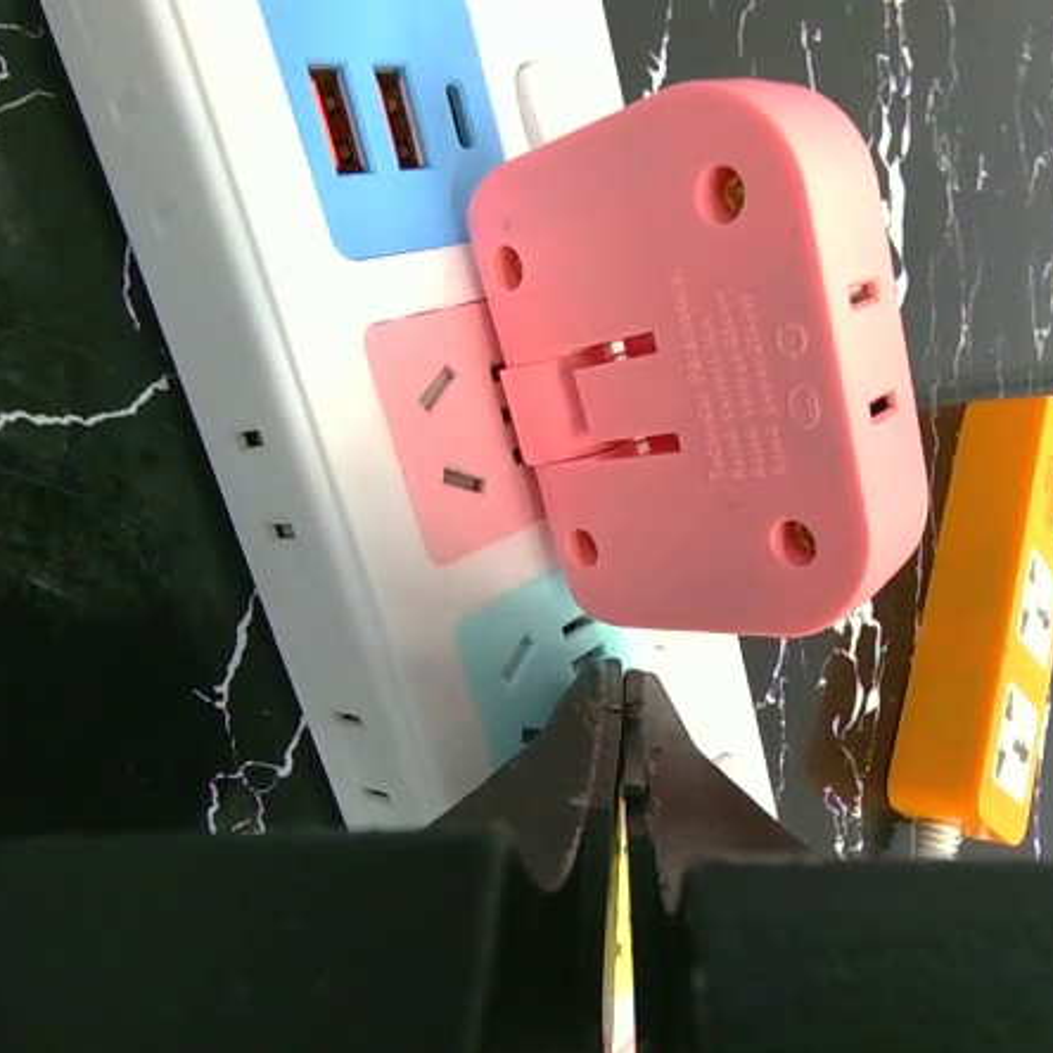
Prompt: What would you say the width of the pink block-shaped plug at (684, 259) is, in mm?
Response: 57

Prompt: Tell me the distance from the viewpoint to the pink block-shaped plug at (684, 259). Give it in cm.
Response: 11.3

